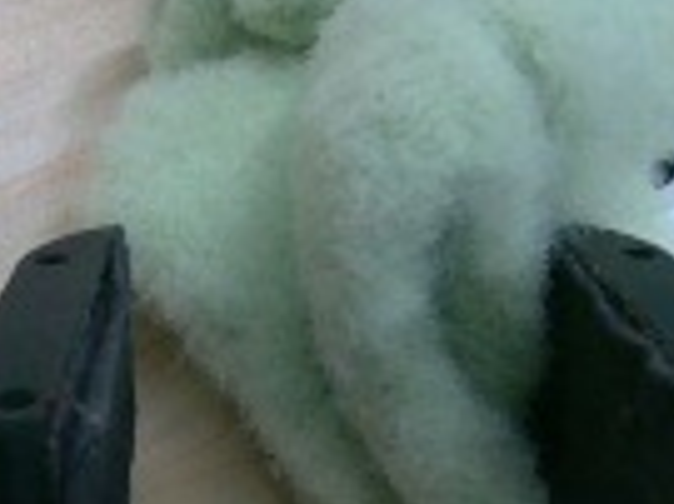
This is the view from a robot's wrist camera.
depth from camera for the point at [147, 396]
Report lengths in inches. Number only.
4.7
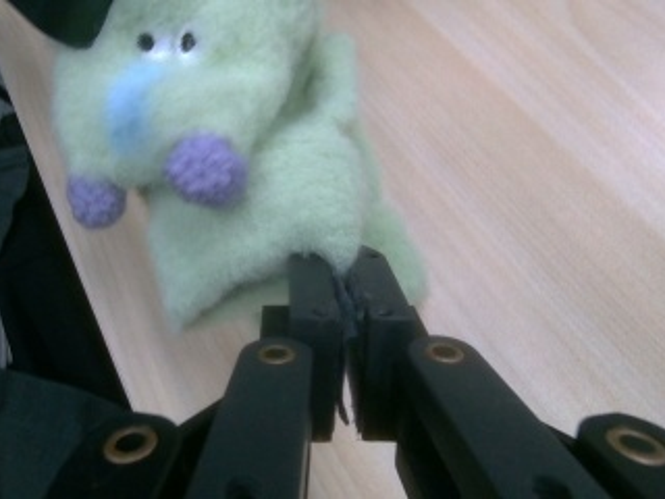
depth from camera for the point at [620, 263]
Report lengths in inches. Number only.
6.5
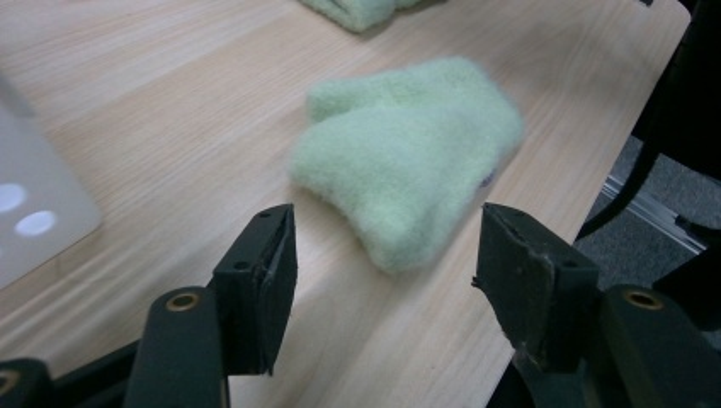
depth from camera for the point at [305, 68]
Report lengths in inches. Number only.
7.4
